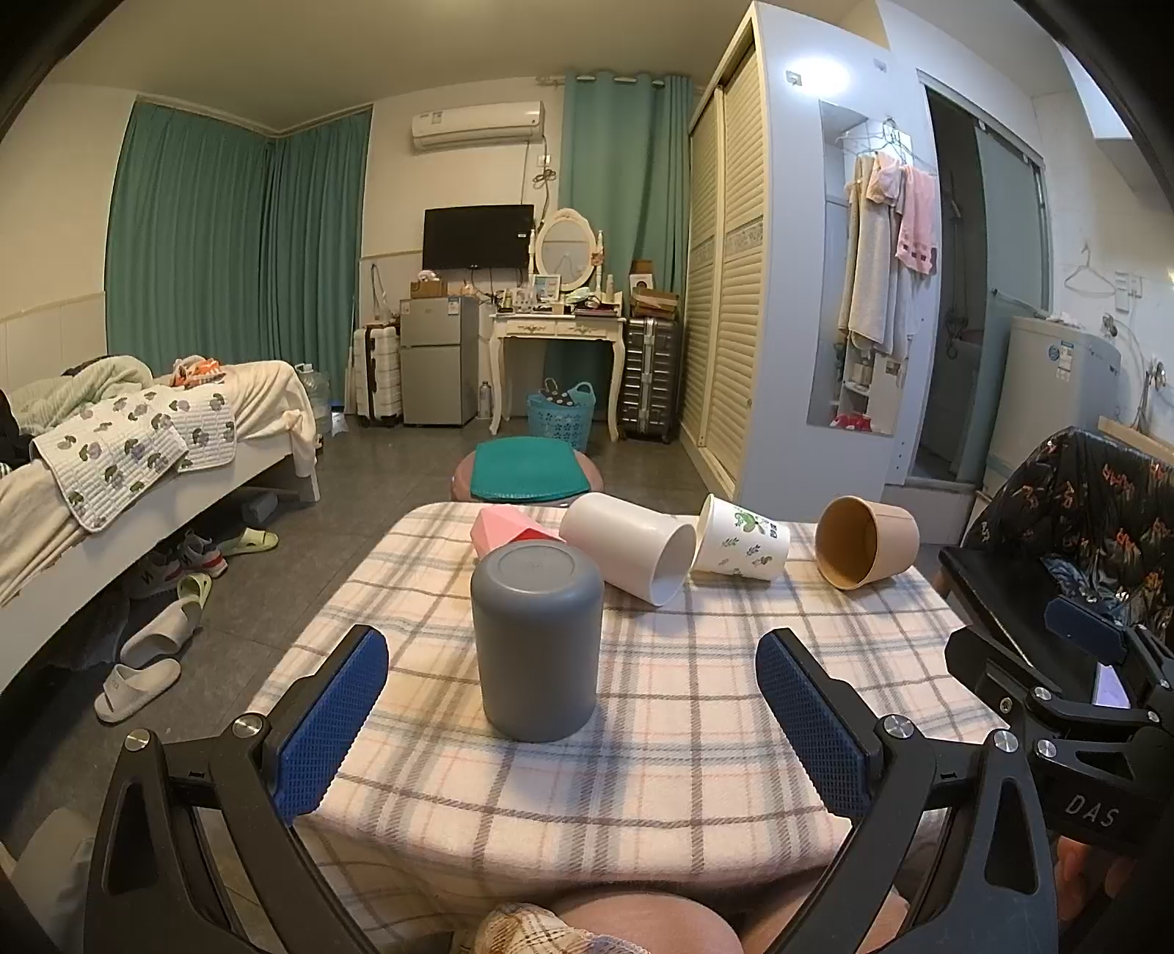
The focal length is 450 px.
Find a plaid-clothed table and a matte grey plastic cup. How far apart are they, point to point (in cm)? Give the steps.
Plaid-clothed table: pixel (661, 734), depth ≈ 24.3 cm
Matte grey plastic cup: pixel (536, 641), depth ≈ 20.9 cm
Gap in the image plane ≈ 10.2 cm
Depth gap = 24.3 - 20.9 = 3.4 cm
Total distance = √(gap in the image plane² + depth gap²) = √(10.2² + 3.4²) = 10.8 cm
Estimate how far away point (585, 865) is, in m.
0.165
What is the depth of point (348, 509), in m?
1.653
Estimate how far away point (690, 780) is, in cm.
21.0
